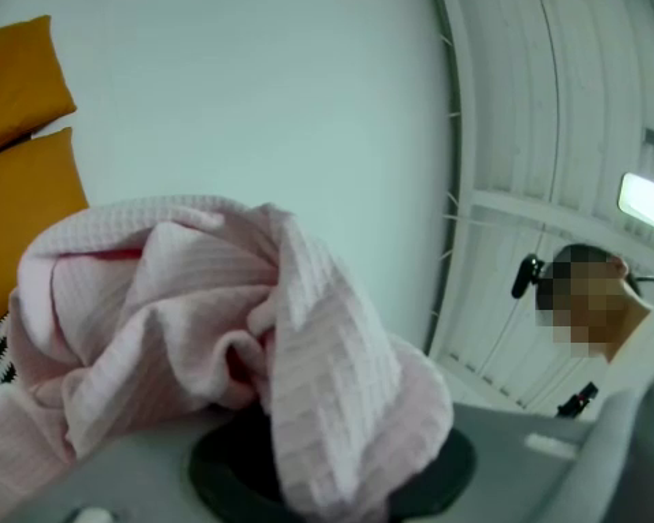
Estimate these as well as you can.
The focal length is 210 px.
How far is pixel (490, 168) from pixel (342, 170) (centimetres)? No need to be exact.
About 133 centimetres

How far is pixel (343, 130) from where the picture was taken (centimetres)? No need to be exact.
About 97 centimetres

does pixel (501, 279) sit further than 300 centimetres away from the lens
No

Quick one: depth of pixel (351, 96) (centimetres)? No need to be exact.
About 93 centimetres

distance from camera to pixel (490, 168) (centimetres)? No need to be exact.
About 139 centimetres

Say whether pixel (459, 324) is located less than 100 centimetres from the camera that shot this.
No

